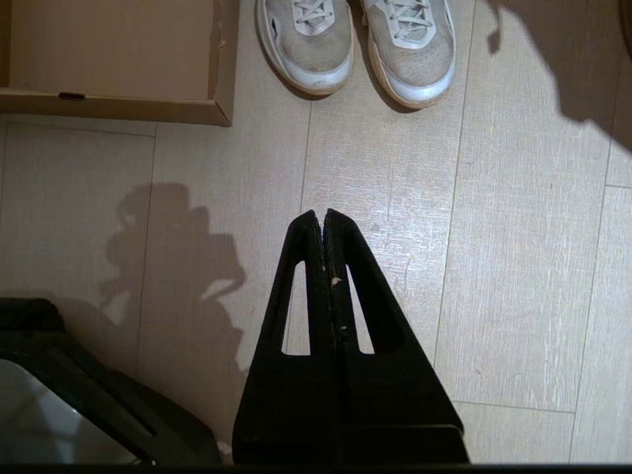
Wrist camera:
> how far apart the spot at 486,149 and the spot at 191,408
Report lengths in cm. Round it.
It's about 54 centimetres.
> Can the camera see the shoes right now? Answer yes or no.
Yes
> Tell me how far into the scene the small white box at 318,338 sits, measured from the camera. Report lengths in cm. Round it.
I can't answer that: there isn't a small white box in the photo.
